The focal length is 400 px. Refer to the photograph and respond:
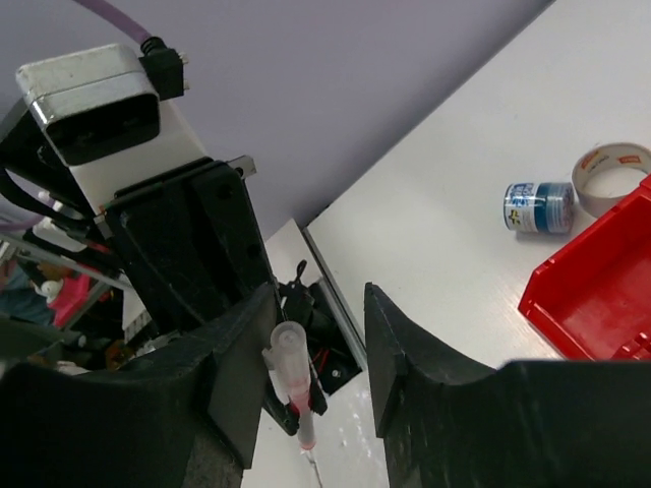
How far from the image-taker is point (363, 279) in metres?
0.683

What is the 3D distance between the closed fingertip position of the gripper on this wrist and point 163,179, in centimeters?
9.9

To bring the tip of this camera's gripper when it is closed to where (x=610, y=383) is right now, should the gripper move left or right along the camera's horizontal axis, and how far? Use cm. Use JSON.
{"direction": "right", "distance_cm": 2.9}

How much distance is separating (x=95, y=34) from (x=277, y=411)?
0.622 meters

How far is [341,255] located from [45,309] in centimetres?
124.6

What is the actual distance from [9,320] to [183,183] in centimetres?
158.4

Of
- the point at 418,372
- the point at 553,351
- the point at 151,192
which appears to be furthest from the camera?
the point at 553,351

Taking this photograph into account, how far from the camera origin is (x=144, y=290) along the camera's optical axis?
7.91 inches

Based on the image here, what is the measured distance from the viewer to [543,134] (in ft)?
1.992

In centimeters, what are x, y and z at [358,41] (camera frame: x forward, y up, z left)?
(70.1, 35.3, -4.3)

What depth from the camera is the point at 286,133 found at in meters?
0.756

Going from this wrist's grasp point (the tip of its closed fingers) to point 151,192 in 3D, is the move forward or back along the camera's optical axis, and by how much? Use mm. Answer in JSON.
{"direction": "forward", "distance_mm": 29}

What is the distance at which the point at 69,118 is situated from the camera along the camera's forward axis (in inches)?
5.48

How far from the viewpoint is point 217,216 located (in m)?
0.185

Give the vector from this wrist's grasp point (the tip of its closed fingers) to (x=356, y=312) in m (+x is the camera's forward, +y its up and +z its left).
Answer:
(0.508, -0.098, -0.042)

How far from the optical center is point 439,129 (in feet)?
2.450

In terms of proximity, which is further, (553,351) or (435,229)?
(435,229)

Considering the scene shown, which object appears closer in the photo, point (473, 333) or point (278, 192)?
point (473, 333)

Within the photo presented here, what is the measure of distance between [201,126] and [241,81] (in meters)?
0.103

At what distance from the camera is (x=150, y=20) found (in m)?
0.579

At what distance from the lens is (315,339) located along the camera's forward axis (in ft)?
2.066

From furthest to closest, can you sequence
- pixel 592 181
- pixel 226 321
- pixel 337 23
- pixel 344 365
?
pixel 337 23, pixel 344 365, pixel 592 181, pixel 226 321

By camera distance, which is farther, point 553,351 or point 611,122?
point 611,122

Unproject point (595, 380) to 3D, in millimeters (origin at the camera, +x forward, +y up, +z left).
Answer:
(33, -12, -22)

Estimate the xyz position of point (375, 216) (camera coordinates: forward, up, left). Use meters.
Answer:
(0.737, 0.046, -0.076)

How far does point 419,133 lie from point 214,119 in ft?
1.260

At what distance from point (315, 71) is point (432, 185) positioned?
289 millimetres
